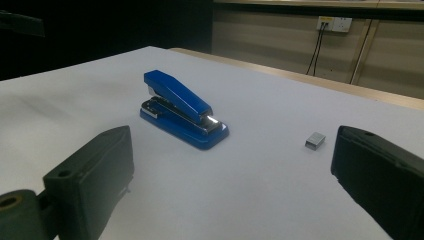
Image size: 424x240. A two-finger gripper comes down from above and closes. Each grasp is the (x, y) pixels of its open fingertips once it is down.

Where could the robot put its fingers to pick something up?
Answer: [[300, 136], [330, 149]]

